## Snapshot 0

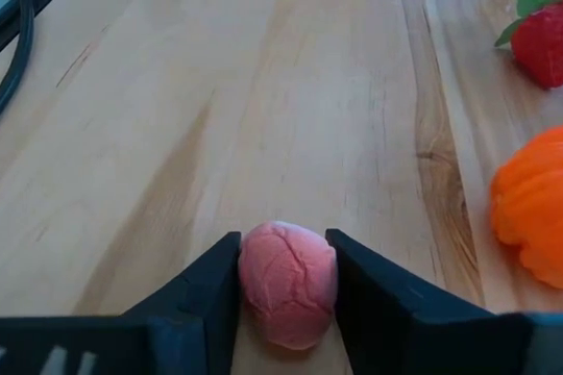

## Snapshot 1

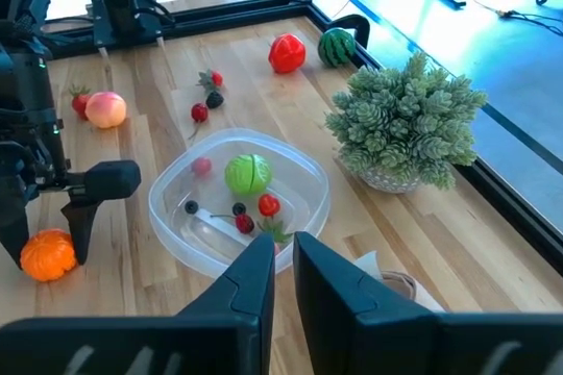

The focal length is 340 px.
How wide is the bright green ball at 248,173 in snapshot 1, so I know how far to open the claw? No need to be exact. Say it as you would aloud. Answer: fifty-five millimetres
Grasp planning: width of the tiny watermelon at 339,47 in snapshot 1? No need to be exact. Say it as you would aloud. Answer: sixty-five millimetres
